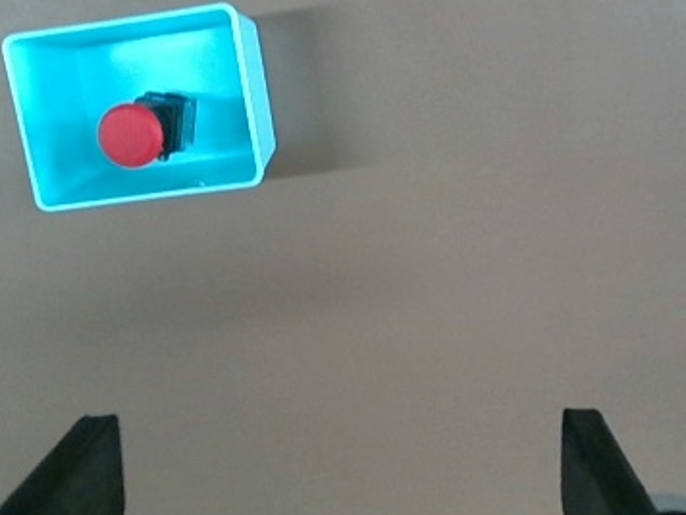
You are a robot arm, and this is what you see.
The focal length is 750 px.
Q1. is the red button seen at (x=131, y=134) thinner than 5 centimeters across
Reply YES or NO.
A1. YES

